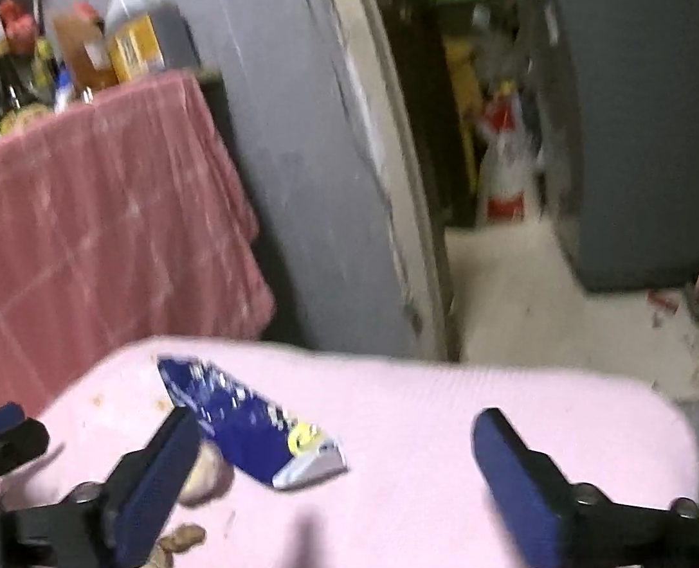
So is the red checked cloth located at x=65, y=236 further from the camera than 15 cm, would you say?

Yes

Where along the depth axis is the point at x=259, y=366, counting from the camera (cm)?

26.8 cm

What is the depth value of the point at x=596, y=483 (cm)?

12.9 cm

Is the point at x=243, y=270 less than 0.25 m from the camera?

No

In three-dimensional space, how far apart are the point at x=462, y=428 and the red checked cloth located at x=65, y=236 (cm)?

39.4 cm

